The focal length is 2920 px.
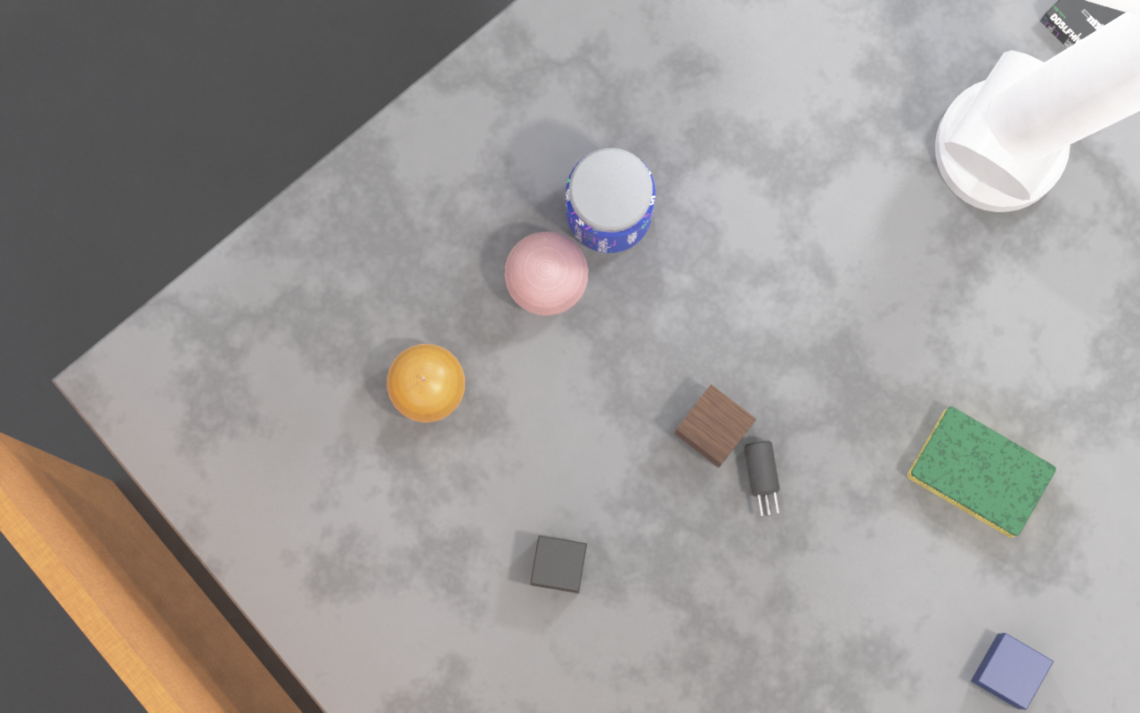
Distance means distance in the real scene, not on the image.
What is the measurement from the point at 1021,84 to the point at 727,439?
37.1 centimetres

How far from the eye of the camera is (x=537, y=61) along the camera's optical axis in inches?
93.53

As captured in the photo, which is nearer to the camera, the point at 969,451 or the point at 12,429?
the point at 969,451

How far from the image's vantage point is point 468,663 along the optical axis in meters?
2.321

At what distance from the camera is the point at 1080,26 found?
234.7cm

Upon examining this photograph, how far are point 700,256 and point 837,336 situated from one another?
128mm

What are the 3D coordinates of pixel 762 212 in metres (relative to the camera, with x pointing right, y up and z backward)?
(0.156, 0.116, -2.361)

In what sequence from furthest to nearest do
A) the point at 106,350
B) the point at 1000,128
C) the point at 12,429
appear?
the point at 12,429 → the point at 106,350 → the point at 1000,128

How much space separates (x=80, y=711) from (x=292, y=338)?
2.604ft

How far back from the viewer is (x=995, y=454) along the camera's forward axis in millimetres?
2305

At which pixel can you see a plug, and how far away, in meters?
(762, 472), 2.306 meters

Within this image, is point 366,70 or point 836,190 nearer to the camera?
point 836,190

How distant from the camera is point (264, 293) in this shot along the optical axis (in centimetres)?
235.5

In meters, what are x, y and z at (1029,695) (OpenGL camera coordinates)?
(0.358, -0.264, -2.274)

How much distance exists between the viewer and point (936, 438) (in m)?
2.307

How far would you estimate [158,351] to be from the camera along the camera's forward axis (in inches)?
92.52

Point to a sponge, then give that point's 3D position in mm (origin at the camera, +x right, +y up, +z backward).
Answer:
[981,472], at (325, -92, -2303)

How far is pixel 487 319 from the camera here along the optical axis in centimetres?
235.2

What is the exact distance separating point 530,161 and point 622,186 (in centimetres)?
13.9
